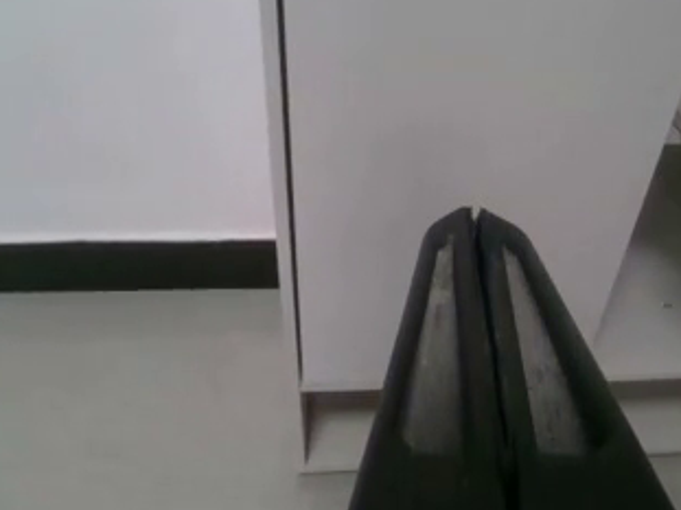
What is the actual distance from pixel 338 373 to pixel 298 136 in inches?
8.37

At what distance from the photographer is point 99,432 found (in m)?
0.714

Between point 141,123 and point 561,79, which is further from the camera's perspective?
point 141,123

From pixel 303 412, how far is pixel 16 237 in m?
0.410

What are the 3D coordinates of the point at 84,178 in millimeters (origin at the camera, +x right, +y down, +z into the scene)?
(-256, -77, 757)

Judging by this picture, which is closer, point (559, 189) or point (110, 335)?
point (559, 189)

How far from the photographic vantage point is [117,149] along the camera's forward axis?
735 mm

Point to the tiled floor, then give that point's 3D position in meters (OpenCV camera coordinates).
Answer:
(3, 478), at (-0.304, 0.204, 0.682)

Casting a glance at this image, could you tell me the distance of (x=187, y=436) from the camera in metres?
0.709

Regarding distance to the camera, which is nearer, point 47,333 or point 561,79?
point 561,79

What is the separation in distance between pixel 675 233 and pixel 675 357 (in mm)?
172

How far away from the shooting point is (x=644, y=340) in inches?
24.32

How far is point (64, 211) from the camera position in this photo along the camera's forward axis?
0.784m

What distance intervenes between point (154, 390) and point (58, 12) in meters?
0.365

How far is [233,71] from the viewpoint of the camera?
67.8 centimetres

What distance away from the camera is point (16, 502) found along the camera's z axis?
0.664m

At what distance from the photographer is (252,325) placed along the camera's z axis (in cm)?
81.0

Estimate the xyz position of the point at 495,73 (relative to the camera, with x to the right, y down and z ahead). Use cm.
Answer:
(8.5, -9.9, 38.6)
